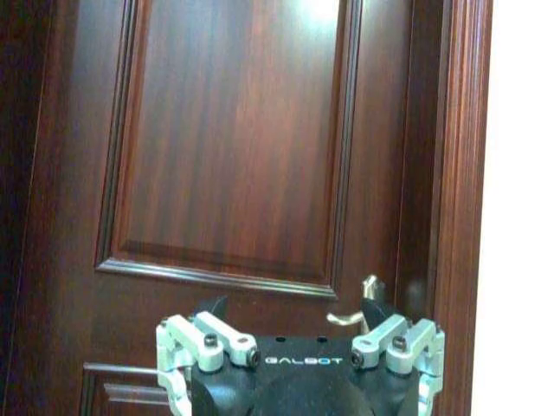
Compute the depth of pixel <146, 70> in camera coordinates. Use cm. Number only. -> 49.3
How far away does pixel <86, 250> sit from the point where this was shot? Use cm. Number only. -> 46.1
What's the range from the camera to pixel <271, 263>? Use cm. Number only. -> 50.8
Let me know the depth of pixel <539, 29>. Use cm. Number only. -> 49.8
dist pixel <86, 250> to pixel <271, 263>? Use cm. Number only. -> 30.7
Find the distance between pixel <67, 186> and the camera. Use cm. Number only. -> 46.2
